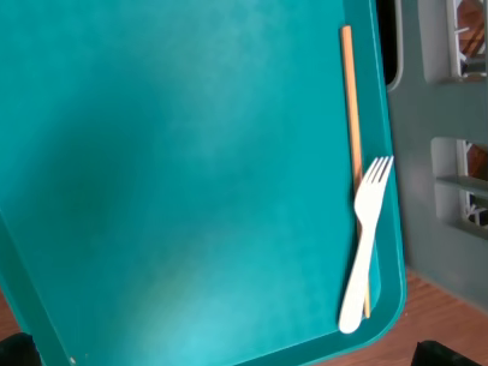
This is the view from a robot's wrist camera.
What is the depth gap between the gripper fingertips and the wooden stick, along the approach direction only? Measure in millimeters. 224mm.
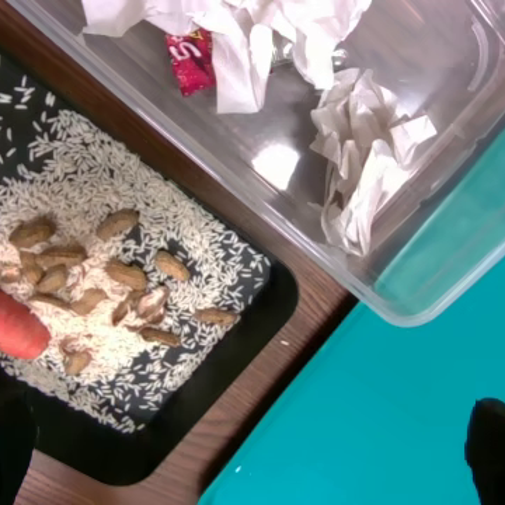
What is the depth gap between the gripper fingertips and the red wrapper, along the approach direction only? Measure in millimeters. 176mm.
